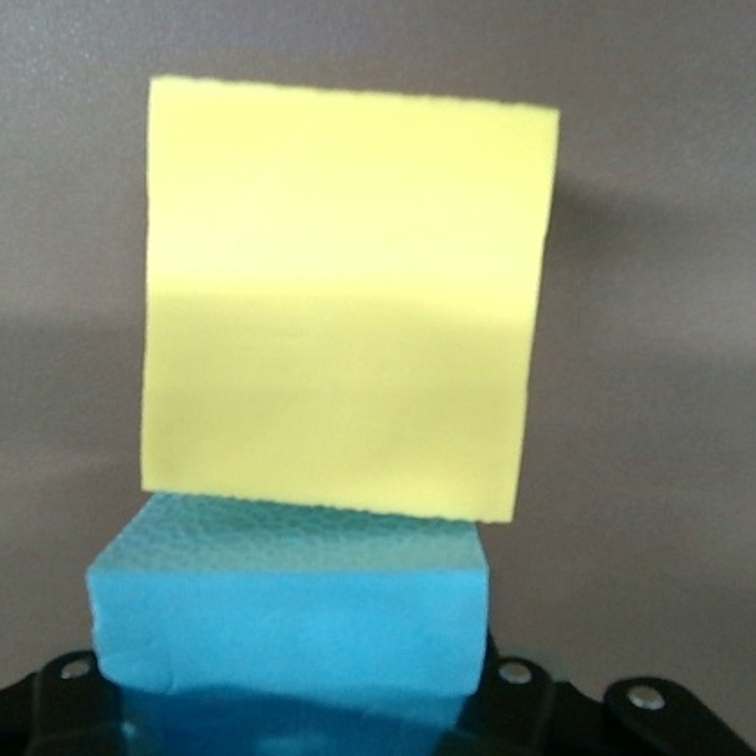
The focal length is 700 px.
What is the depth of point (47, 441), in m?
0.17
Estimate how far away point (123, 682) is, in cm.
10.8
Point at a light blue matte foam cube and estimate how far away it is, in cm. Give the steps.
Location: (291, 619)
Opposite edges: (88, 587), (486, 628)
Size in pixels = √((486 - 88)² + (628 - 587)²) = 400 px
Physical size ≈ 6.1 cm
Distance = focal length × physical size / size in pixels = 700 × 6.1 / 400 = 10.7 cm
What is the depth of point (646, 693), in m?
0.11
